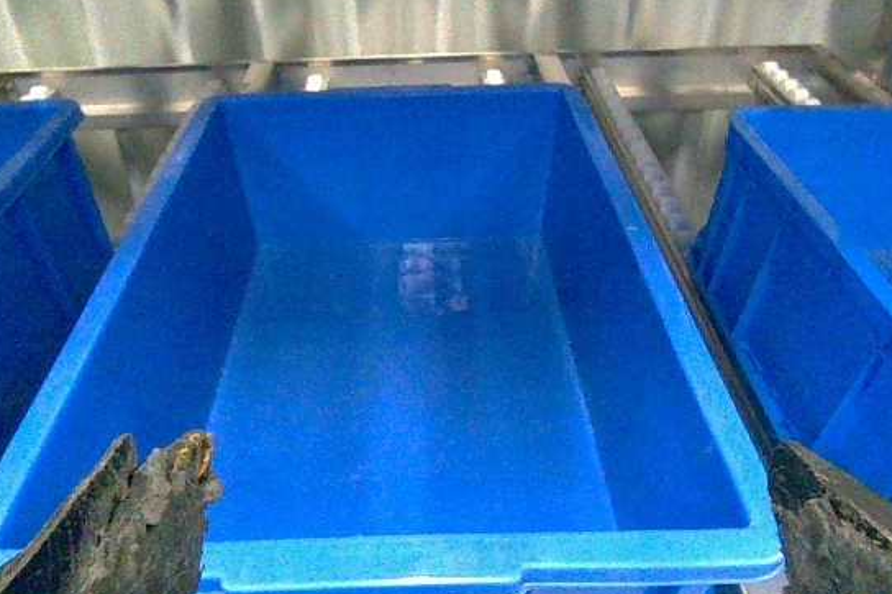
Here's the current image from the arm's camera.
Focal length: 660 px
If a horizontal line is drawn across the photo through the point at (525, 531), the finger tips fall above it.
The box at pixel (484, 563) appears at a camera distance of 26 cm.
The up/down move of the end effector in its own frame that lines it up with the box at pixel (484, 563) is 15 cm down.
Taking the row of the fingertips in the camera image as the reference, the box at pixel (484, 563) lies below it.
